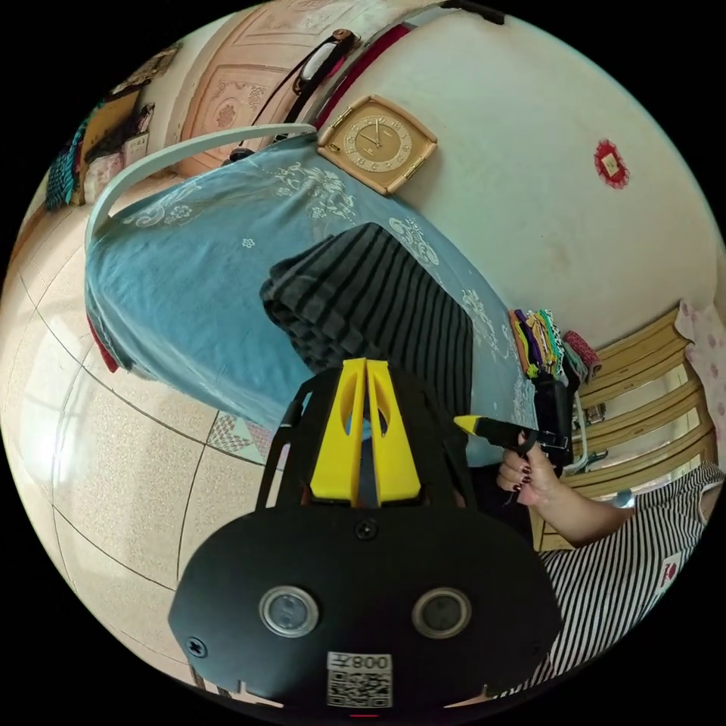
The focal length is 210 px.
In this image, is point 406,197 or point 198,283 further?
point 406,197

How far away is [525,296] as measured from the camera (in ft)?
5.146

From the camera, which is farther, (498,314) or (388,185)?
(498,314)

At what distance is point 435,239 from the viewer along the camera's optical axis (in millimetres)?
1196

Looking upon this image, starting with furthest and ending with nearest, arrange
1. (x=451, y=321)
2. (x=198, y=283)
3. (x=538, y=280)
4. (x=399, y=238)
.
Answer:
(x=538, y=280)
(x=399, y=238)
(x=451, y=321)
(x=198, y=283)

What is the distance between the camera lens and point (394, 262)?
0.546 meters

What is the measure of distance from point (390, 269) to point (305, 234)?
0.300 metres

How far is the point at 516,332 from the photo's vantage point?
151.0 cm

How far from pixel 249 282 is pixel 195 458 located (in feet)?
3.212

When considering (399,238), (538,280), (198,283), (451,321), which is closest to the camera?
(198,283)

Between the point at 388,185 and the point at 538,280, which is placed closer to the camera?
the point at 388,185

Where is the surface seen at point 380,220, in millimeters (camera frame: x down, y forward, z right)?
(-718, 873, 73)

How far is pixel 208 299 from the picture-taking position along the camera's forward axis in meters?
0.346

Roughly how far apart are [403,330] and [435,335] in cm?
14.6

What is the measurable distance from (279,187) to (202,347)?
66.5 cm

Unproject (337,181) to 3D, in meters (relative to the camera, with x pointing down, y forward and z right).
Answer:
(-0.948, 0.812, -0.136)

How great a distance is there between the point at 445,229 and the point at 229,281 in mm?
1549

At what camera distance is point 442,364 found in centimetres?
55.6

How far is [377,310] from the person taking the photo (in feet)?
1.446

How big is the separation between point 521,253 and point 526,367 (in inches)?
35.74

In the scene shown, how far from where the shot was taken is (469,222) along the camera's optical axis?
1.218 meters

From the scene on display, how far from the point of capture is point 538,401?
118.1 centimetres

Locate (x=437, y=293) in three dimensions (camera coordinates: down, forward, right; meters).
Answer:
(-0.252, 0.652, 0.239)
